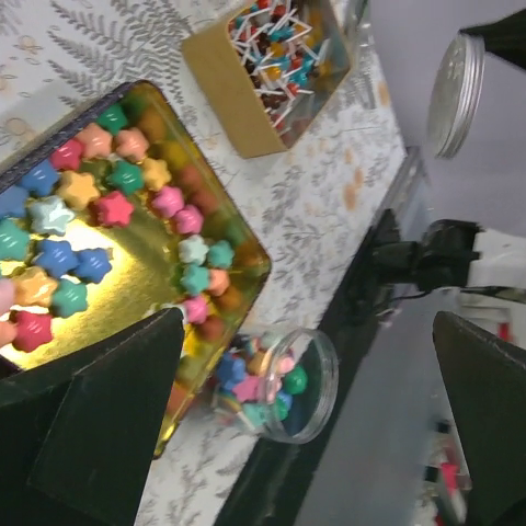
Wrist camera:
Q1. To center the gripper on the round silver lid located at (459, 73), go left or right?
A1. Right.

